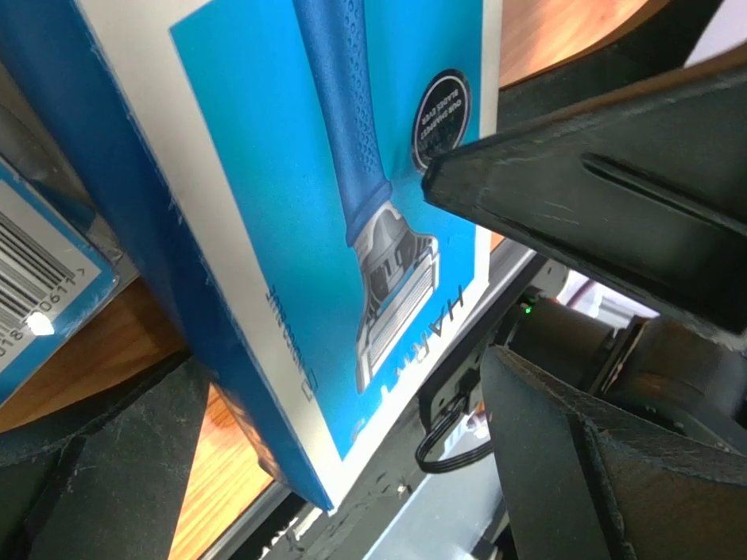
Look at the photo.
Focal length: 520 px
From where the picture was taken, the large blue razor pack at x=254, y=117 is about 0.09 metres away.
Measured against the claw, the large blue razor pack at x=254, y=117 lies left.
